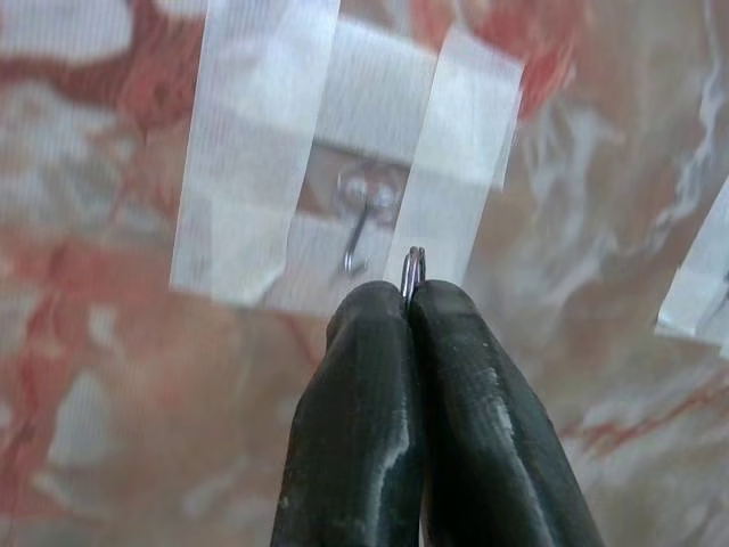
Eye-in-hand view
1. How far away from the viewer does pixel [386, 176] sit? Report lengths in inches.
Pixel [386, 176] sits about 5.6 inches away.
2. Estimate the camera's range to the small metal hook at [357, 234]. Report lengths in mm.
That's 144 millimetres.
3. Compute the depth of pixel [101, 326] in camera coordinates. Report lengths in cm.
It's about 12.9 centimetres away.
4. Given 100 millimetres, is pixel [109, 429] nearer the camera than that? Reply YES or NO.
NO
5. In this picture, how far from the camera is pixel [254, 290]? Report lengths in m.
Roughly 0.139 metres.
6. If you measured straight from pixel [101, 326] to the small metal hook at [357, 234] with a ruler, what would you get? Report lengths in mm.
The distance is about 78 millimetres.
